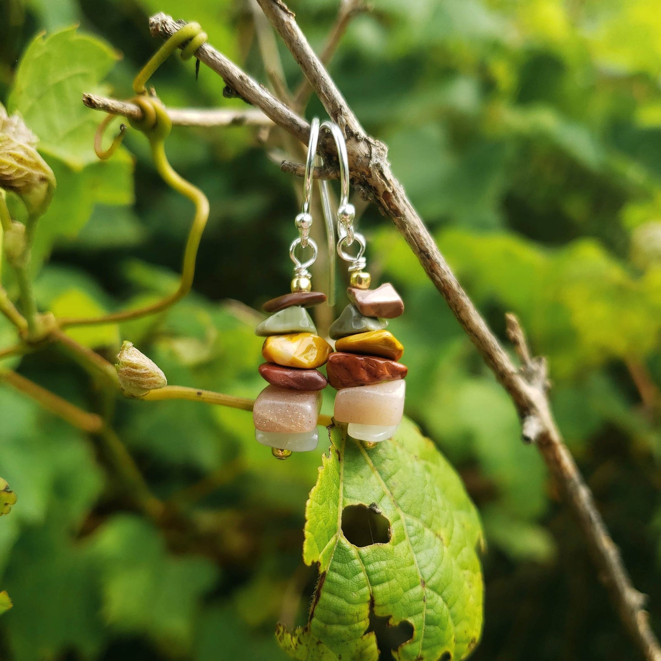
### Measure the width of the dangle earring seen at (292, 346) from the image. [cm]
1.0 centimeters

### From the image, estimate how long the dangle earring seen at (292, 346) really is.
[A] 7.3 centimeters
[B] 1.4 centimeters
[C] 4.2 centimeters
[D] 2.4 centimeters
C

### How far does the white stone bead seen at (371, 404) lie from the point of view of this shot?
[A] 7.3 centimeters
[B] 20.7 centimeters
[C] 10.4 centimeters
[D] 14.7 centimeters
C

